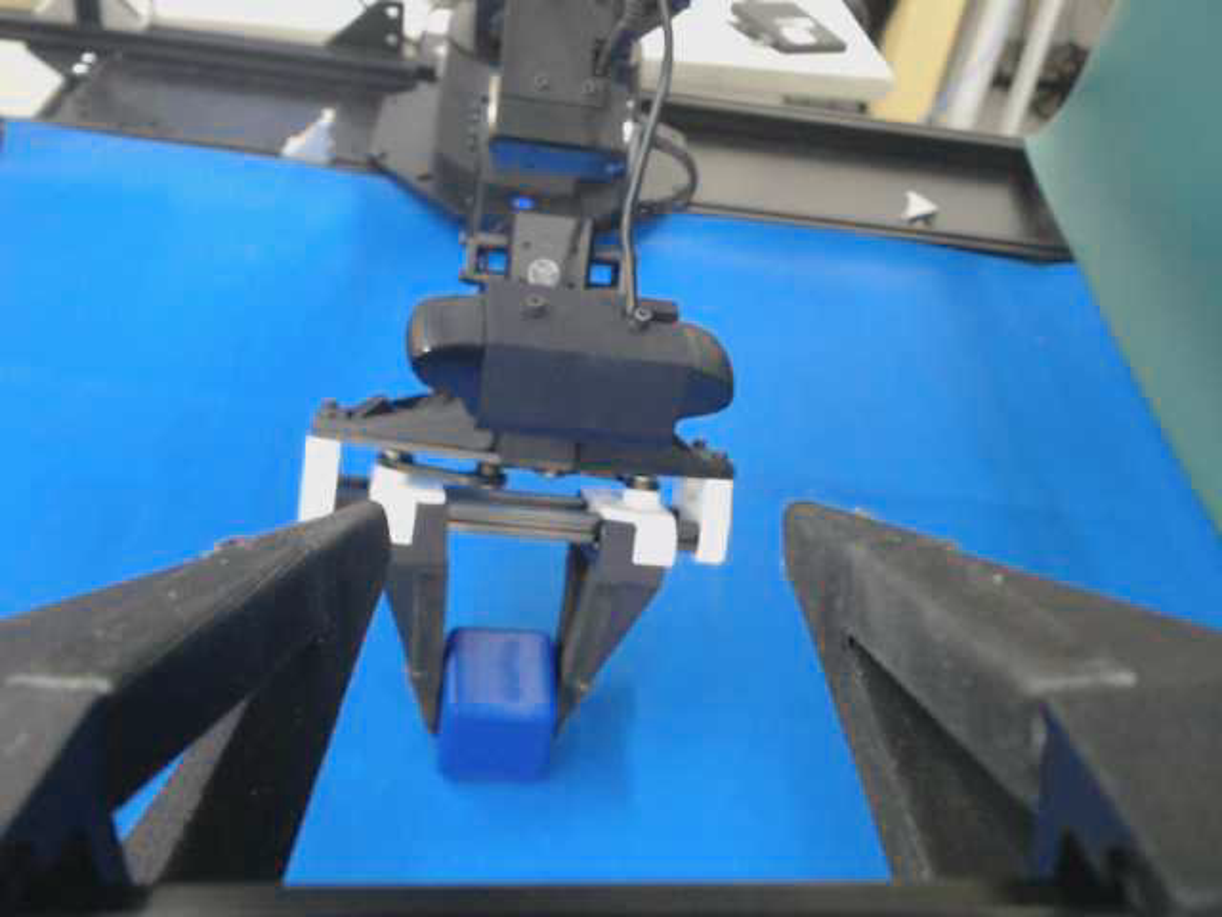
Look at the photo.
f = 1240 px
Which one's further back, the cloth or the block?
1. the cloth
2. the block
1
What's the minimum gripper opening that fits around the block?
1. 27 mm
2. 13 mm
3. 18 mm
4. 39 mm
4
Calculate the distance from the block at (499, 705) to the cloth at (193, 344).
1. 290 mm
2. 424 mm
1
